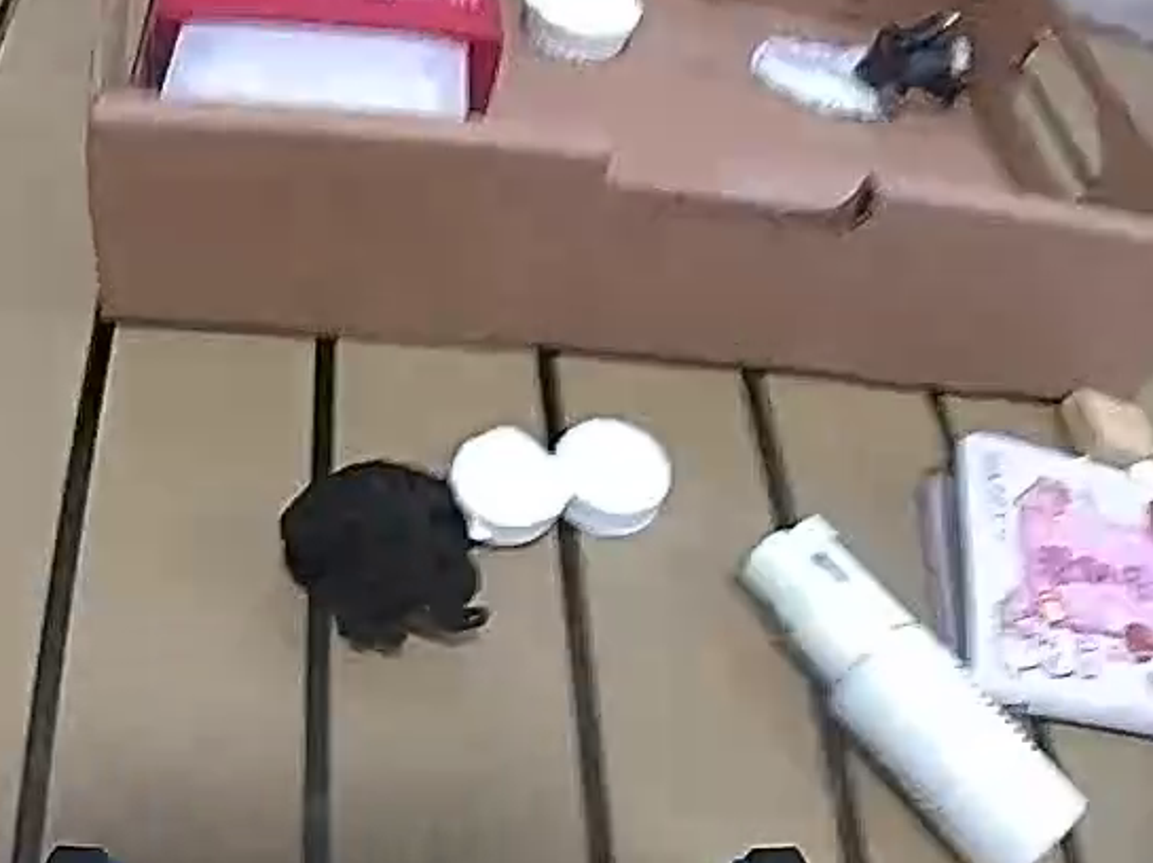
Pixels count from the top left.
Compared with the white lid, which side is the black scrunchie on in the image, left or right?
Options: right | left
left
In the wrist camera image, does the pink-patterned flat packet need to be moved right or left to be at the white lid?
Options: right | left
left
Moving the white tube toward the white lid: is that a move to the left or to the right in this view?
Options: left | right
left
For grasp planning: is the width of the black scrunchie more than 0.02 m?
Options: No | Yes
Yes
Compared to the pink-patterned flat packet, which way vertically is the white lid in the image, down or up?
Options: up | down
up
